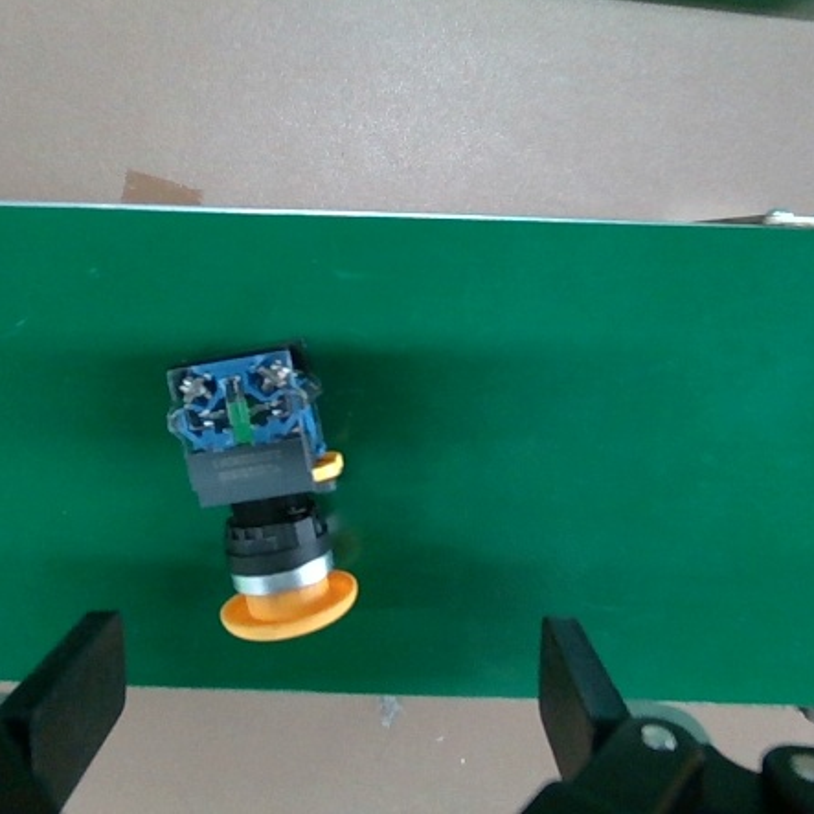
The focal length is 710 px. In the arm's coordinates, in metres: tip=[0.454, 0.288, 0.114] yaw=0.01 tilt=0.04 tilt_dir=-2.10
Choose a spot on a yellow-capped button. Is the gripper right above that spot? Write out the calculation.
Yellow-capped button: pixel (254, 463)
Going straight down, the gripper lands at: (346, 582)
Gap right in the image ≈ -0.022 m
Gap up in the image ≈ 0.035 m
Image right, in the arm's axes = (cos(yaw), sin(yaw)) = (cos(0.01), sin(0.01)) = (1.000, 0.010)
Image up, in the arm's axes = (-sin(yaw), cos(yaw)) = (-0.010, 1.000)
Move = gap right · image right + gap up · image up = -0.022 · (1.000, 0.010) + 0.035 · (-0.010, 1.000) = (-0.022, 0.035) m
New position = tip + move = (0.454, 0.288) + (-0.022, 0.035) = (0.432, 0.323) m
Length of the move = √((-0.022)² + 0.035²) = 0.041 m
Lined up (within 0.02 m)? 0.041 ≥ 0.02, so no
